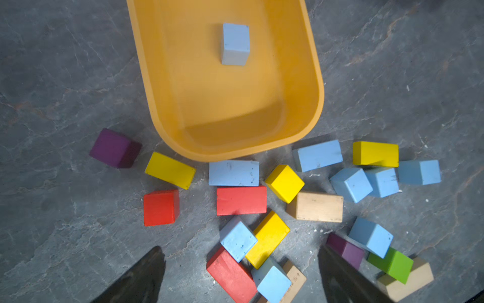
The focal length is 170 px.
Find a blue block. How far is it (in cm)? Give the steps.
Location: (321, 155)
Edges: (295, 161), (340, 150)
Span in the image = √((340 - 295)² + (161 - 150)²) = 46 px
Real span ≈ 6.3 cm
Distance from the camera = focal length × real span / span in the image = 170 × 6.3 / 46 = 23.3 cm
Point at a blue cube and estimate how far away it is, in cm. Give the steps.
Location: (419, 173)
Edges: (419, 160), (419, 184)
Span in the image = 184 - 160 = 24 px
Real span ≈ 3.1 cm
Distance from the camera = focal length × real span / span in the image = 170 × 3.1 / 24 = 22.0 cm
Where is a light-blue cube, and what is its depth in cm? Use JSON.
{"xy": [368, 234], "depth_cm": 21.2}
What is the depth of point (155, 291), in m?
0.084
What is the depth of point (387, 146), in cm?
23.6
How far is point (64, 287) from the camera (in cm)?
17.9
